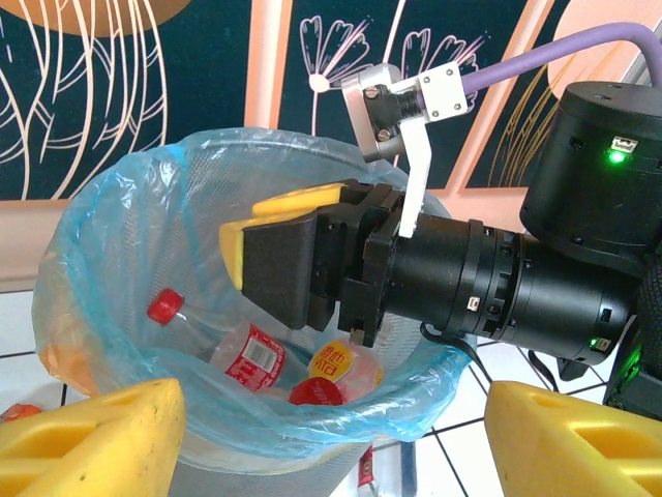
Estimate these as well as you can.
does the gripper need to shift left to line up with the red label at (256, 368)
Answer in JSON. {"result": true}
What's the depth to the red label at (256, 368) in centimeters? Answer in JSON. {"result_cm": 37.7}
